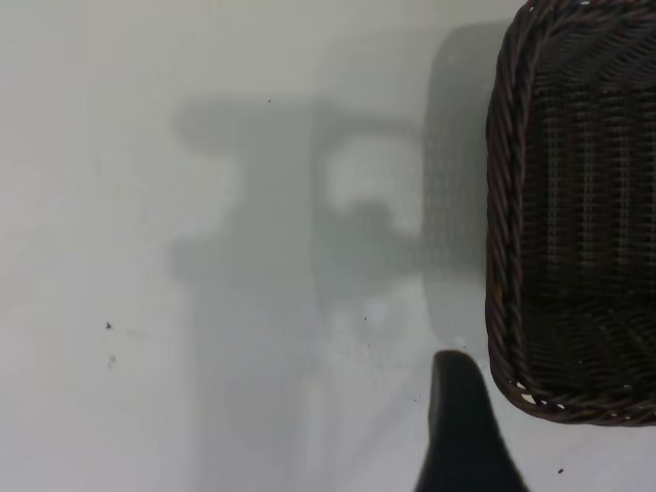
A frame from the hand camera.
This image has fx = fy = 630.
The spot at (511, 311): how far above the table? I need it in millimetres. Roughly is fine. It's 94mm up.
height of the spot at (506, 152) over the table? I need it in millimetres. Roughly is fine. It's 97mm up.
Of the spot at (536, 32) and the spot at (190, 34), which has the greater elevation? It's the spot at (536, 32).
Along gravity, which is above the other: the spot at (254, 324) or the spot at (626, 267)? The spot at (626, 267) is higher.
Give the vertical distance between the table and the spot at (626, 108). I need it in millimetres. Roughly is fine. It's 15mm up.
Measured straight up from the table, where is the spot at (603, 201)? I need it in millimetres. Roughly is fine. Its height is 16mm.
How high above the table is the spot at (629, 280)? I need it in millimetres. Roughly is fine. It's 23mm up.
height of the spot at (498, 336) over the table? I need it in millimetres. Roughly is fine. It's 93mm up.
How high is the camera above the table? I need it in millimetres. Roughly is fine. It's 382mm up.
